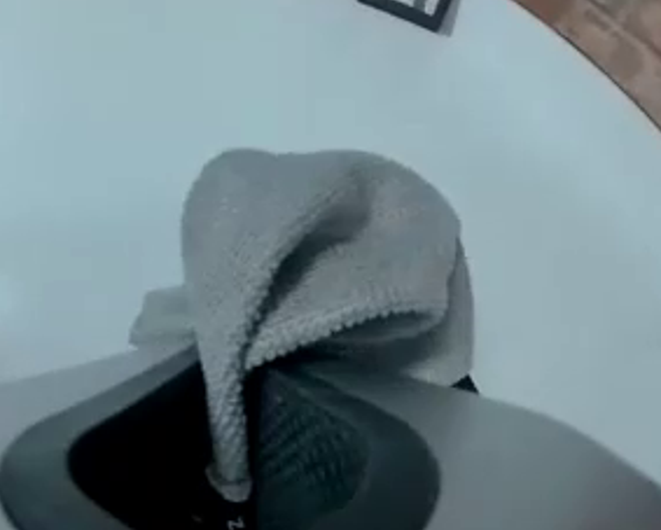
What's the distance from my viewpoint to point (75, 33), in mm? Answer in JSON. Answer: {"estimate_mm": 179}
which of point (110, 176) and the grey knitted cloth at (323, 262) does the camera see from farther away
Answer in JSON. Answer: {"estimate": "point (110, 176)"}
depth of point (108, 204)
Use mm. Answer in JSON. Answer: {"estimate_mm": 141}
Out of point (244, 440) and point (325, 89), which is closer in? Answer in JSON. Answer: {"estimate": "point (244, 440)"}
